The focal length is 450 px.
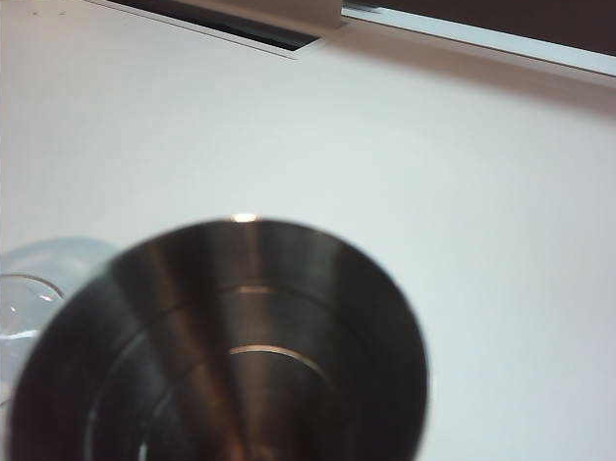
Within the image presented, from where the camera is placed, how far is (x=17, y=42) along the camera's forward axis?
1.490 ft

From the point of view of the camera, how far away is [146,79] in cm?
39.3

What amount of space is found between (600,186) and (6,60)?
1.666 feet

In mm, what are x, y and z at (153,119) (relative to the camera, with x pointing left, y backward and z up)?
(117, -341, 84)

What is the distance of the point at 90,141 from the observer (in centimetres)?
31.4

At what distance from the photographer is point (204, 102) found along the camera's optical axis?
0.365 meters

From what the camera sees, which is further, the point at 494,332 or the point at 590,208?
the point at 590,208

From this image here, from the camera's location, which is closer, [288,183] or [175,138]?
[288,183]

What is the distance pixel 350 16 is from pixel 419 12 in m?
0.089

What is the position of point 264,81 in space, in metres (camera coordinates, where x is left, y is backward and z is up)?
(0.038, -0.399, 0.133)

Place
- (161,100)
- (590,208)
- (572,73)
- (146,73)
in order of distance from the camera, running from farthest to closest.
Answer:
(572,73), (146,73), (161,100), (590,208)

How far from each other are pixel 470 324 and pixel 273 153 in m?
0.173

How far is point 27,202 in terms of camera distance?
0.859ft

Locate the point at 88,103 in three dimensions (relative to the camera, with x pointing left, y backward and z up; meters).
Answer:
(0.173, -0.358, 0.101)

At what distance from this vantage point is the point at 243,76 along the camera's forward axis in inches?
16.02

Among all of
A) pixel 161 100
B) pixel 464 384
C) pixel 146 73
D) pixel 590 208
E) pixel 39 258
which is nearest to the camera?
pixel 464 384

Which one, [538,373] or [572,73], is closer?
[538,373]

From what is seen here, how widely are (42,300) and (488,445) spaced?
0.195 m

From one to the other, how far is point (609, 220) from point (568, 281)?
6.8 cm

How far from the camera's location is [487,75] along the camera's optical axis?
42.7 cm

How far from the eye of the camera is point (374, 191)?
279 mm

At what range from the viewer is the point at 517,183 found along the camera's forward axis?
11.40 inches

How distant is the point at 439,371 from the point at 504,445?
0.035 m
